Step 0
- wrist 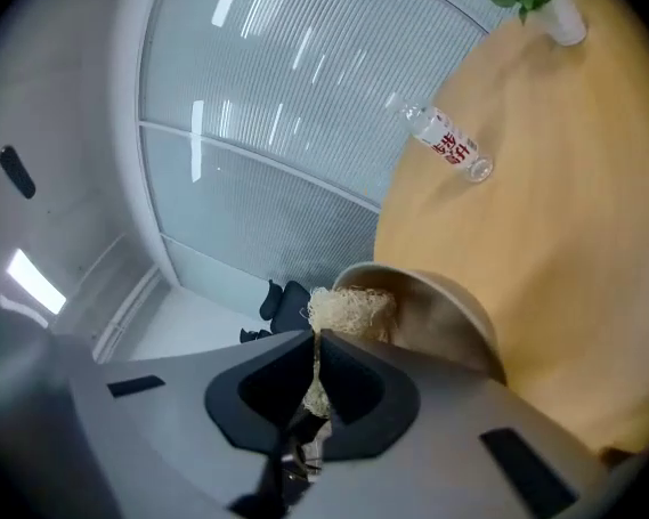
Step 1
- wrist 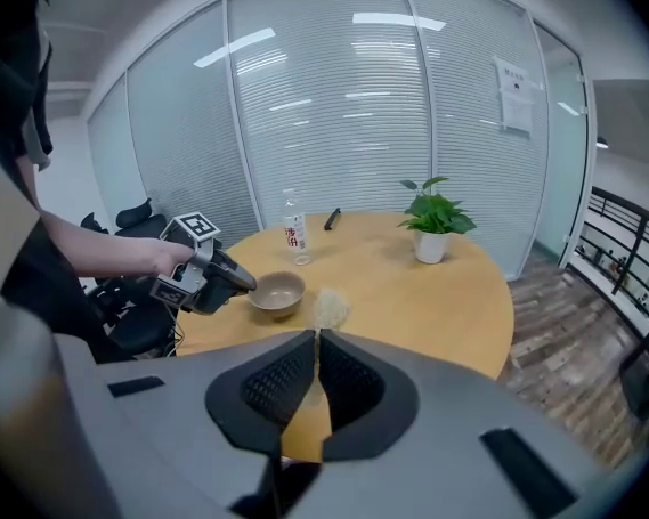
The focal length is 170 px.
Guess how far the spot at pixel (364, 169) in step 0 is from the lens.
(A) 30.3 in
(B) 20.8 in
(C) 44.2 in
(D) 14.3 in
A
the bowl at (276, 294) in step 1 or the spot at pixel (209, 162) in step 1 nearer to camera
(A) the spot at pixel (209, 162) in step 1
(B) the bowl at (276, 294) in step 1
B
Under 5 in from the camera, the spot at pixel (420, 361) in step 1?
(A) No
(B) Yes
B
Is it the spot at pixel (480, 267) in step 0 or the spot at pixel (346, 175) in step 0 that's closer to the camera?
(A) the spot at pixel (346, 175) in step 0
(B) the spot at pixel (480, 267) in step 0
B
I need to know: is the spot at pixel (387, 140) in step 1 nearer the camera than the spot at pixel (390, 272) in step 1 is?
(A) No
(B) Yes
A
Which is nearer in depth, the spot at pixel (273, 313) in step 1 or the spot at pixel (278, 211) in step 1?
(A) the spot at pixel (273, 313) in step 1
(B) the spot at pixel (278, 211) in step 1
A
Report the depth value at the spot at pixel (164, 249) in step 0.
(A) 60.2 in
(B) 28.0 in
A
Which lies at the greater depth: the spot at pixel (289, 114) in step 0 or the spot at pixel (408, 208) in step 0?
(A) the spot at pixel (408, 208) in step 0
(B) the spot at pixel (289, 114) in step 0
B
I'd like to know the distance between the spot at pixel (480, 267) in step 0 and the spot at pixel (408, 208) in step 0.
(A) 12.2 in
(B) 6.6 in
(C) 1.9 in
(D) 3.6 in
A
